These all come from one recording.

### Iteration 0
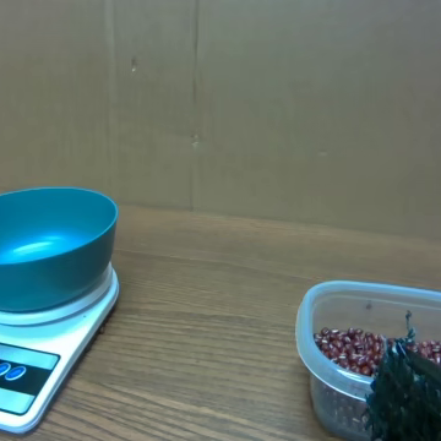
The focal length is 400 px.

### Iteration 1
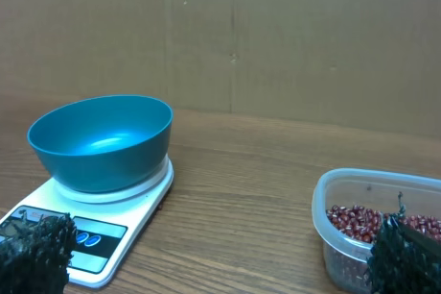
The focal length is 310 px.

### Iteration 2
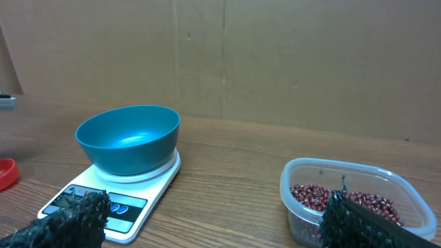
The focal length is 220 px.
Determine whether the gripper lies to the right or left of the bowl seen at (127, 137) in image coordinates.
right
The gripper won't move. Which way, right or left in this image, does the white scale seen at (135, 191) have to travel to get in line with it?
right
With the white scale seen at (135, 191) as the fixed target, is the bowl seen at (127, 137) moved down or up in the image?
down
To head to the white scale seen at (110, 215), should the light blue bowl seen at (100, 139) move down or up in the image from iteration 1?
down
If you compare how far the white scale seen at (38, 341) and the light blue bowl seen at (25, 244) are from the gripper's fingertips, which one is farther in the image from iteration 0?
the light blue bowl
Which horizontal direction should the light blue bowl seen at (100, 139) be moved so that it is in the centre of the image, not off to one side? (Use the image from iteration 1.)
right
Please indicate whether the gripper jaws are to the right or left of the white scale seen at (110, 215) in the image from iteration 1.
right
